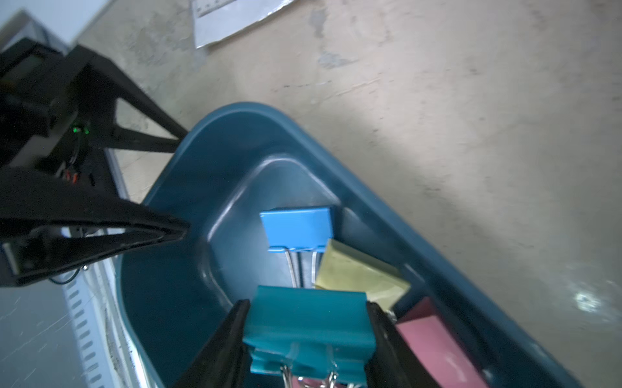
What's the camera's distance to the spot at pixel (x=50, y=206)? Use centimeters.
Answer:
About 8.5 centimeters
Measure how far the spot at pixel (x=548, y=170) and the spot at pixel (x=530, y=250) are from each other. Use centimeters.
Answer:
About 4.7 centimeters
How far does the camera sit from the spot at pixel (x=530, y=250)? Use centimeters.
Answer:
About 13.3 centimeters
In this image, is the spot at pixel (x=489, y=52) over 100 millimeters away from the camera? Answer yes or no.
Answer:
Yes
